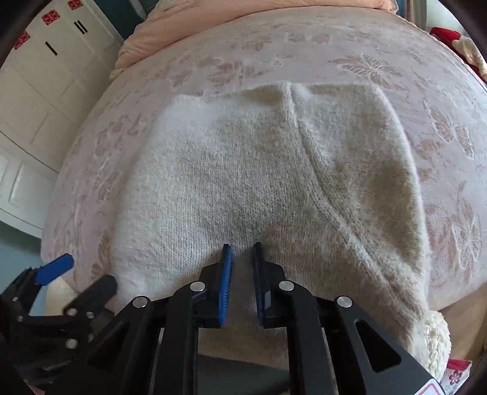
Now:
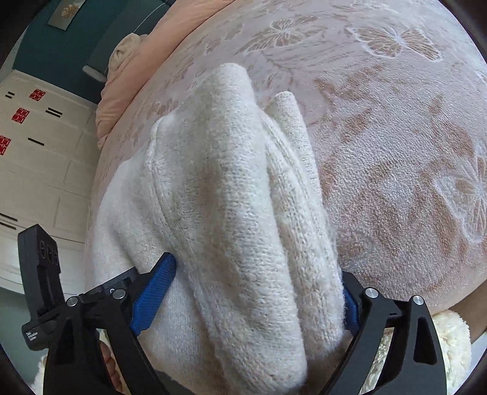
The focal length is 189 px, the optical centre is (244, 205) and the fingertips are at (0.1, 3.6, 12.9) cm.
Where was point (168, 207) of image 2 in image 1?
[328, 174]
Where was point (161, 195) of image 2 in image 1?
[318, 159]
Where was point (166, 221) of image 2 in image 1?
[320, 184]
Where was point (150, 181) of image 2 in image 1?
[297, 139]
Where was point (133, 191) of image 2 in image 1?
[257, 138]
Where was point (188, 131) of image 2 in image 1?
[348, 119]
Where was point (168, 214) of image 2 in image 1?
[326, 179]
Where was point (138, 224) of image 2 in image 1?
[262, 176]
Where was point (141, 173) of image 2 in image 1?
[278, 125]
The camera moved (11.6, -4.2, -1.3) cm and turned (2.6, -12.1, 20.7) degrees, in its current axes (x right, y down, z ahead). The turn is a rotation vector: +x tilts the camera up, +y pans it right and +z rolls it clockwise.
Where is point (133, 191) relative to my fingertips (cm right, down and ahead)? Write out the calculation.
Same point in image 1: (257, 138)
Lens distortion: too large to triangulate
Depth by eye ≈ 14.4 cm
Right of the camera ≈ -9.7 cm
Down from the camera ≈ -1.2 cm
Offset = (right, down, depth) - fingertips = (-9.7, -1.2, 14.4) - (0.1, 3.6, 12.9) = (-9.8, -4.8, 1.5) cm
Would the fingertips close on that exact spot? no
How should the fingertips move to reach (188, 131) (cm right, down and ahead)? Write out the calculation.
Same point in image 1: (348, 119)
Lens distortion: too large to triangulate
Depth by eye ≈ 11.3 cm
Right of the camera ≈ -3.7 cm
Down from the camera ≈ -4.8 cm
Offset = (right, down, depth) - fingertips = (-3.7, -4.8, 11.3) - (0.1, 3.6, 12.9) = (-3.8, -8.4, -1.6) cm
Would the fingertips close on that exact spot? no
